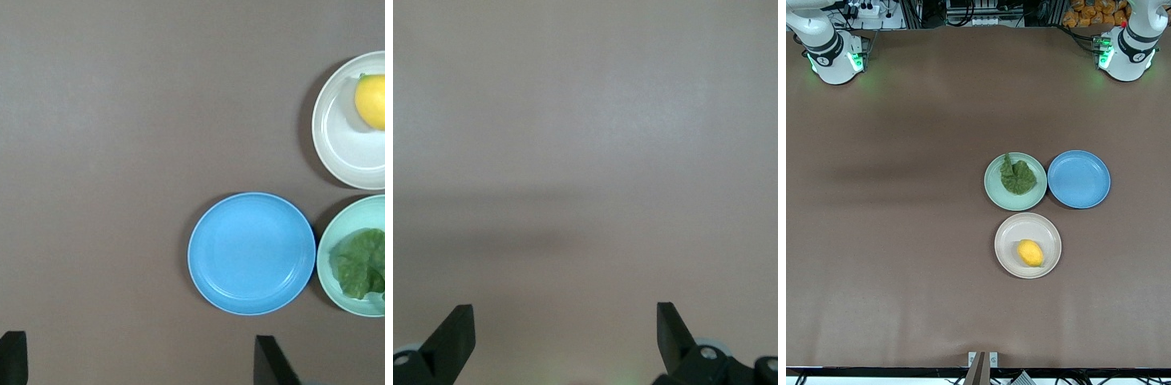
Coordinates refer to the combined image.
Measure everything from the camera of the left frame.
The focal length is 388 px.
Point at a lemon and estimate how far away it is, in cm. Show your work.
Location: (383, 100)
Edge pixels: (383, 74), (383, 130)
Apparent size = 130 - 74 = 56 px
Real size ≈ 7.5 cm
Distance = focal length × real size / apparent size = 388 × 7.5 / 56 = 52.0 cm
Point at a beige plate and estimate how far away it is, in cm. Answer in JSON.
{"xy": [343, 154], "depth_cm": 57.9}
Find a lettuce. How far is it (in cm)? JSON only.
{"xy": [369, 264], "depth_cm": 60.8}
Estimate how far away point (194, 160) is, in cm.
59.5
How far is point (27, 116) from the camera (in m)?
0.587
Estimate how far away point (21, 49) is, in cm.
57.0
